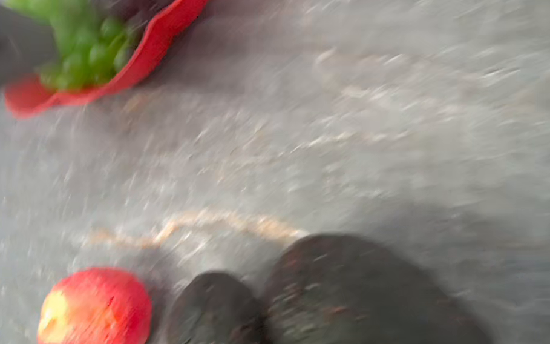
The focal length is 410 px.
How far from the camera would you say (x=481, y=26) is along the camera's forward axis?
0.678ft

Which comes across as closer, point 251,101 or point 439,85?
point 439,85

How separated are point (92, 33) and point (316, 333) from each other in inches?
11.03

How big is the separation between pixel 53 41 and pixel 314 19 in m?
0.156

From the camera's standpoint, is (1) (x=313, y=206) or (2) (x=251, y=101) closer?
(1) (x=313, y=206)

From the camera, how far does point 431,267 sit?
179 mm

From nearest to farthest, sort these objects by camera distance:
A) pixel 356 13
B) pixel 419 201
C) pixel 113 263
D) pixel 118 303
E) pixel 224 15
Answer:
pixel 419 201 < pixel 118 303 < pixel 356 13 < pixel 113 263 < pixel 224 15

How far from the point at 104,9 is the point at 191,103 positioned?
9.8 cm

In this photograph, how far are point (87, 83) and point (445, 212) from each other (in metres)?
0.277

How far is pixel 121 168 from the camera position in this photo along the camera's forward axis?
0.303 metres

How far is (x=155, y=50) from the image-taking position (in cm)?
27.6

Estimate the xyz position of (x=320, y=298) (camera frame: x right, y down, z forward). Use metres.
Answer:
(0.016, 0.041, 0.140)

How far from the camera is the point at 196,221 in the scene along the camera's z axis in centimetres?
25.1

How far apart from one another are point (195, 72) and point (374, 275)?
0.690ft

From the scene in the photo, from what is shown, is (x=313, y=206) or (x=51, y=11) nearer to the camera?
(x=313, y=206)

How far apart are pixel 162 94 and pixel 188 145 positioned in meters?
0.056

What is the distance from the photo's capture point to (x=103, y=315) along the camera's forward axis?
20.6cm

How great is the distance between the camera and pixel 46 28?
15.7cm

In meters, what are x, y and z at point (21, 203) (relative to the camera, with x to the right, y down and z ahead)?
(-0.223, 0.026, 0.353)

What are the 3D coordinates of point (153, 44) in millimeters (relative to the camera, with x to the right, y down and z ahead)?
(-79, -77, 266)

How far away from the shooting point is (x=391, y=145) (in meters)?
0.207

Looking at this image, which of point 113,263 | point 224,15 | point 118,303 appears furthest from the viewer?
point 224,15

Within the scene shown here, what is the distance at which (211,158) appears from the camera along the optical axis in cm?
26.2
